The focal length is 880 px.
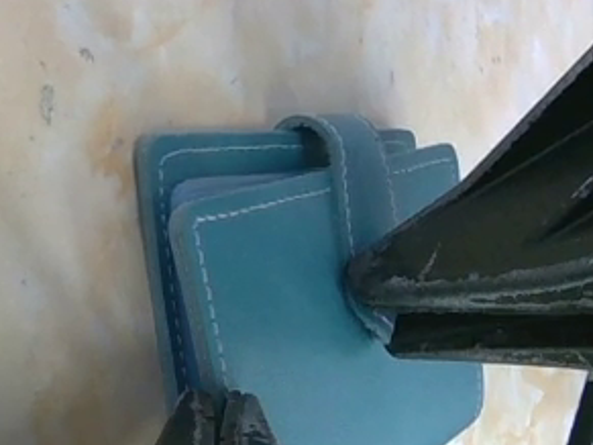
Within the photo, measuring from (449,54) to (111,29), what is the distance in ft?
0.481

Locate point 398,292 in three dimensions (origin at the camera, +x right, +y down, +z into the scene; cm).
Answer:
(1.9, 1.3, 16.8)

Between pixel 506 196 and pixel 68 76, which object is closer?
pixel 68 76

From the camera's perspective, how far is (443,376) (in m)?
0.208

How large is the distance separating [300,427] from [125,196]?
5.5 cm

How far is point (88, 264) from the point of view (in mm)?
140

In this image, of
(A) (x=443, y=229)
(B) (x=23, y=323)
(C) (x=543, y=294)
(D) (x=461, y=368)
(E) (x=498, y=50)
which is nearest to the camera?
(B) (x=23, y=323)

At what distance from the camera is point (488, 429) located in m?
0.274

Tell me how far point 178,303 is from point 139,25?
4.9 cm

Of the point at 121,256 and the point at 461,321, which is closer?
the point at 121,256

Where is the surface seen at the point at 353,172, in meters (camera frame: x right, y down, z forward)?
(0.011, -0.010, 0.183)

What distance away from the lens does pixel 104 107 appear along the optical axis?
0.147 metres

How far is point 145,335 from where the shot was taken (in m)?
0.150

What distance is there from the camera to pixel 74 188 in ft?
0.457

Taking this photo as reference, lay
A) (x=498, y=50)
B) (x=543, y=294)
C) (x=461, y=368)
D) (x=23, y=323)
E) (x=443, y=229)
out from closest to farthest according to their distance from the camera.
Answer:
(x=23, y=323), (x=543, y=294), (x=443, y=229), (x=461, y=368), (x=498, y=50)

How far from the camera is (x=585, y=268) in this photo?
14.5cm

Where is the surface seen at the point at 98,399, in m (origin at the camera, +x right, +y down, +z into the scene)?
(-0.032, 0.029, 0.139)

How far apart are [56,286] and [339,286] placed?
0.211 feet

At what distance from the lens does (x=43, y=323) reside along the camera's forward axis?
0.131 m

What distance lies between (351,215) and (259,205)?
2.6 centimetres

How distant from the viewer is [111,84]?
5.88 inches

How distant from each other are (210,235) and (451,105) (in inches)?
5.45

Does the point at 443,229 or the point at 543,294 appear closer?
the point at 543,294
